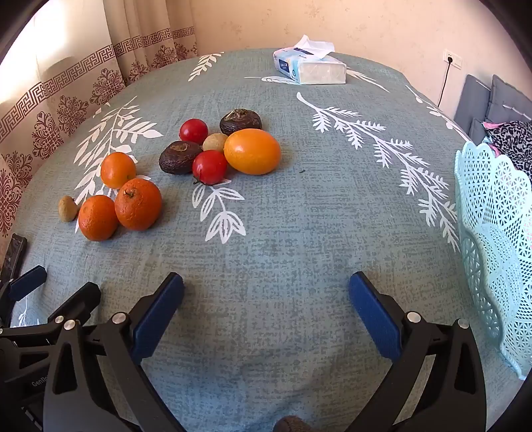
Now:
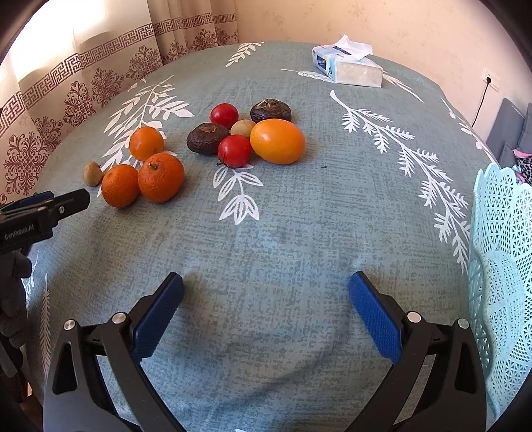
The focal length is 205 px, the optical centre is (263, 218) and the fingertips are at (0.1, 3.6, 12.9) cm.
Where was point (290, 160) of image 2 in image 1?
[268, 169]
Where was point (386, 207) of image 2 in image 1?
[370, 203]
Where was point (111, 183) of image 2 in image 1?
[88, 217]
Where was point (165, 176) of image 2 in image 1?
[143, 203]
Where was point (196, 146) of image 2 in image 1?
[170, 167]
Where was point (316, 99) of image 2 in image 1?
[284, 103]
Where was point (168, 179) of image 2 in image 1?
[146, 205]
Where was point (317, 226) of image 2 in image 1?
[306, 233]
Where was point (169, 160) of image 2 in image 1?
[144, 185]
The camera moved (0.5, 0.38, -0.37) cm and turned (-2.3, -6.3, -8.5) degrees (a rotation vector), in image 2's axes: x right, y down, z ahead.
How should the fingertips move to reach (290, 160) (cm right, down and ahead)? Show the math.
In image 1: (268, 169)
Lens distortion: small
With the camera's turn undone = (268, 169) rotated by (2.3, 6.3, 8.5) degrees = (299, 163)
Shift in x = 299 - 290 = 9 px, too small to triangulate
Depth by eye ≈ 15.3 cm
Right of the camera ≈ 2.1 cm
Down from the camera ≈ -4.5 cm
Offset = (right, down, depth) - fingertips = (2.1, -4.5, 15.3) - (0.1, 3.6, 12.9) = (2.0, -8.1, 2.4) cm
If I closed now, would that point be between the fingertips? no
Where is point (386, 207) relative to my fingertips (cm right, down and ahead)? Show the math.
In image 1: (370, 203)
Lens distortion: too large to triangulate
Depth by eye ≈ 13.1 cm
Right of the camera ≈ 9.0 cm
Down from the camera ≈ -0.8 cm
Offset = (right, down, depth) - fingertips = (9.0, -0.8, 13.1) - (0.1, 3.6, 12.9) = (8.9, -4.4, 0.2) cm
If I closed now, would that point be between the fingertips? no
